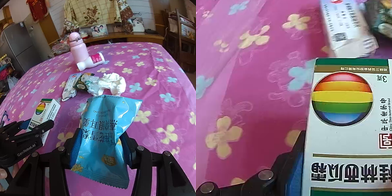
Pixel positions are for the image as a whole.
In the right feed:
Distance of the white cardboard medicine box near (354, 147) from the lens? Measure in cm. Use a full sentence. The camera sees the white cardboard medicine box near (354, 147) at a depth of 9.4 centimeters.
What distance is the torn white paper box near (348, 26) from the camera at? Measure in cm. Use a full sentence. From the lens, the torn white paper box near (348, 26) is about 20.6 centimeters away.
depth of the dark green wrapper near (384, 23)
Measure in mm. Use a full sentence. The dark green wrapper near (384, 23) sits 184 millimeters from the camera.
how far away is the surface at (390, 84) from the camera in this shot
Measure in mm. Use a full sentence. From where the picture was taken, the surface at (390, 84) is about 105 millimeters away.
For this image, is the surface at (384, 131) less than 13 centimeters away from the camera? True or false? true
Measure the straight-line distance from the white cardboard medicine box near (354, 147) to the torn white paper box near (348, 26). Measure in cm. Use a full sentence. The segment joining the white cardboard medicine box near (354, 147) and the torn white paper box near (348, 26) has a length of 15.3 centimeters.
